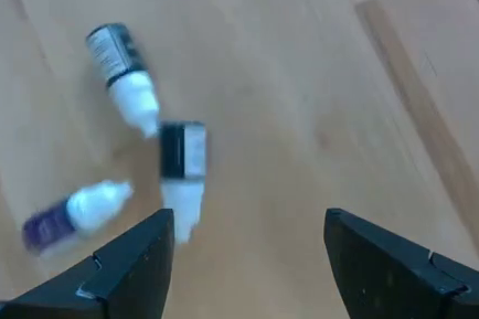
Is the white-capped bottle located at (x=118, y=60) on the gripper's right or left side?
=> left
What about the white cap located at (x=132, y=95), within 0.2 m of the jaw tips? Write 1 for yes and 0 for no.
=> 1
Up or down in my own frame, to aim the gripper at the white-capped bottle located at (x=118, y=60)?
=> up
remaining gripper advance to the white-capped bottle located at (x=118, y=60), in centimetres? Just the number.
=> 5.9
